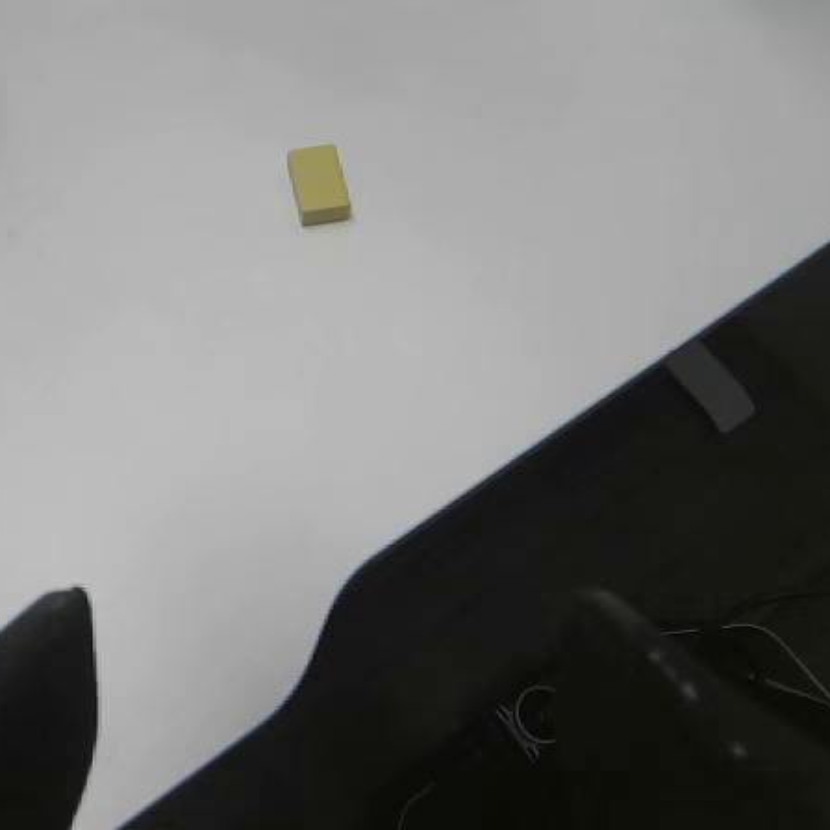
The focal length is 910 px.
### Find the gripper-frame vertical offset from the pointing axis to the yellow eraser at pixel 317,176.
Shift 31 mm up.

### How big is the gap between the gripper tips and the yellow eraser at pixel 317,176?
It's 291 mm.

